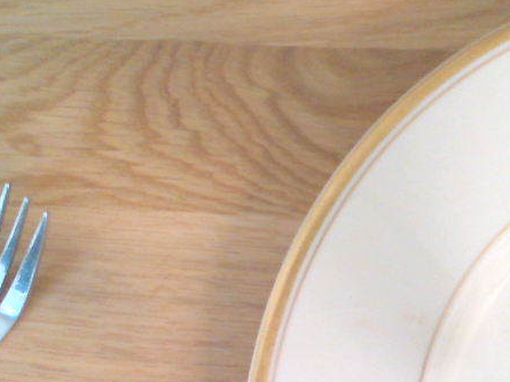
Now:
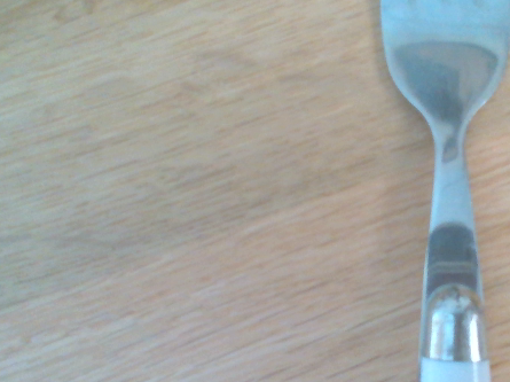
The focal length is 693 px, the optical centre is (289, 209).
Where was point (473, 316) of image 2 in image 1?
out of view
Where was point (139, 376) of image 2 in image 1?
out of view
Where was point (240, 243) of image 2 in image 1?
out of view
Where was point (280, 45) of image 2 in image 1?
out of view
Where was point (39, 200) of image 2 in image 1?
out of view
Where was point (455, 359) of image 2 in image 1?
out of view
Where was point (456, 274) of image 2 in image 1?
out of view
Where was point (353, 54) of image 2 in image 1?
out of view
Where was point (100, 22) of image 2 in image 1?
out of view
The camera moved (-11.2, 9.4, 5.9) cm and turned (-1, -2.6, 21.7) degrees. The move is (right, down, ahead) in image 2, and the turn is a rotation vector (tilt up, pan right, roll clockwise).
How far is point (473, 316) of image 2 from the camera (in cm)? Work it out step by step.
Same point in image 1: out of view, so can't triangulate
Estimated depth ~ 13.2 cm
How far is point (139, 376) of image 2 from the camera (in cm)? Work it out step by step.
Same point in image 1: out of view, so can't triangulate
Estimated depth ~ 15.3 cm
